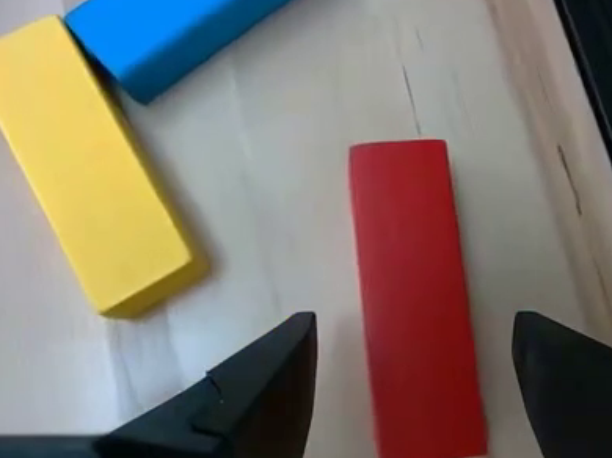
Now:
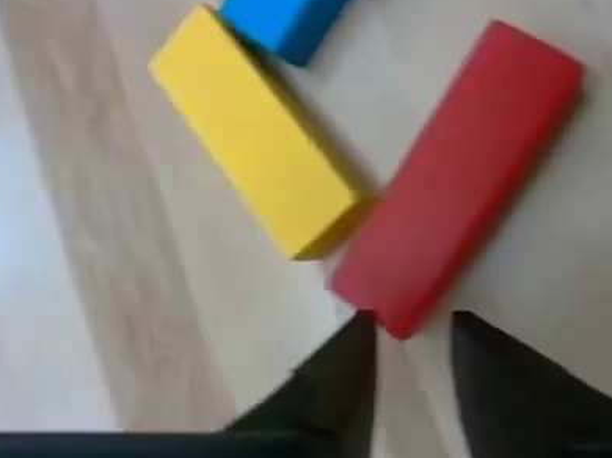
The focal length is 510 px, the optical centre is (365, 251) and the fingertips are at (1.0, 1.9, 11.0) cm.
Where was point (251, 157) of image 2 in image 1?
[69, 180]
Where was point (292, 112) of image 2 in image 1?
[133, 146]
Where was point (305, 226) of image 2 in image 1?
[124, 277]
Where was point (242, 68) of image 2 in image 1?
[86, 84]
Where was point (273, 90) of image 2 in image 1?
[116, 118]
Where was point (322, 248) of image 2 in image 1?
[136, 307]
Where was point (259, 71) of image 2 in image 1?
[104, 93]
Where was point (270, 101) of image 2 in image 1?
[112, 128]
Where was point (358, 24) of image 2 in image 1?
[212, 84]
